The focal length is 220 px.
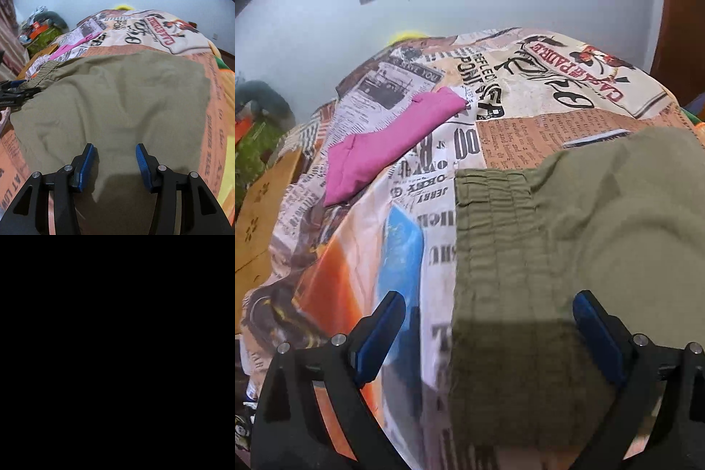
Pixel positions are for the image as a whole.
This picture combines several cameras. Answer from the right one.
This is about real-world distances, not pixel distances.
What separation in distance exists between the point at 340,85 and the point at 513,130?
2.020 feet

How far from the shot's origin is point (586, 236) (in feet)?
0.432

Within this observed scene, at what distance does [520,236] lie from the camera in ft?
0.422

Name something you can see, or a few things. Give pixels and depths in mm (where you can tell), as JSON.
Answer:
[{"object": "newspaper-print cover", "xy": [401, 202], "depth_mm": 221}, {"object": "folded pink garment", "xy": [389, 144], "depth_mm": 284}, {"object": "tan cardboard box", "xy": [256, 224]}]

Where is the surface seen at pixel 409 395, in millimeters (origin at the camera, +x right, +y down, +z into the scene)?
(-40, 98, 107)

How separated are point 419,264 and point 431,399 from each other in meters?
0.097

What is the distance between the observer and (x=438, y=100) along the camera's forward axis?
29.2 cm

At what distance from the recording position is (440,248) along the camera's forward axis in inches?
6.55

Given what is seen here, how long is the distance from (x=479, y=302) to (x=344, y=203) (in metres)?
0.275

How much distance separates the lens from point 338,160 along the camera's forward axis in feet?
1.072

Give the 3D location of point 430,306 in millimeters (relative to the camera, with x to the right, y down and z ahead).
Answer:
(-26, 46, 139)

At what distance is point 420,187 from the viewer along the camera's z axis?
9.26 inches

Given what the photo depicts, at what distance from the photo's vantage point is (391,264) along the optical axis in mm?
175

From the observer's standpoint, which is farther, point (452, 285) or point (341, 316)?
point (341, 316)

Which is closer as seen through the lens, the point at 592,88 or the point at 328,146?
the point at 592,88

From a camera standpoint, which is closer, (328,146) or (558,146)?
(558,146)

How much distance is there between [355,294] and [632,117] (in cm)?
47.5

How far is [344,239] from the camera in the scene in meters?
0.211
